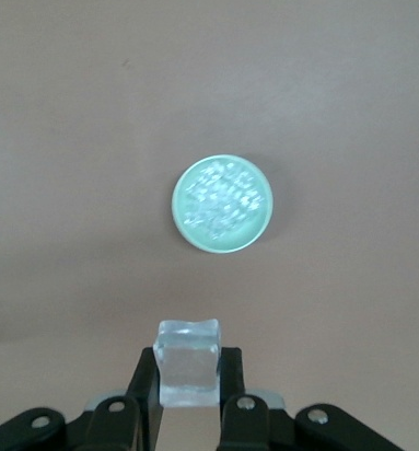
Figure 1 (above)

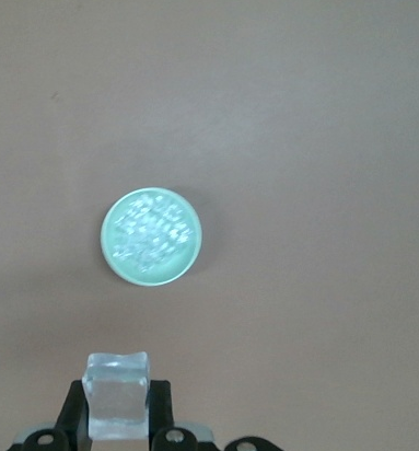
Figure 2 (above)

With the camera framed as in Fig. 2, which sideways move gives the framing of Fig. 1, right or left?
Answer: Left
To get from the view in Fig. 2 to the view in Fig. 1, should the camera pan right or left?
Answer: Left
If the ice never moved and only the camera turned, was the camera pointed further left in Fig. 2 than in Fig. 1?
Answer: No
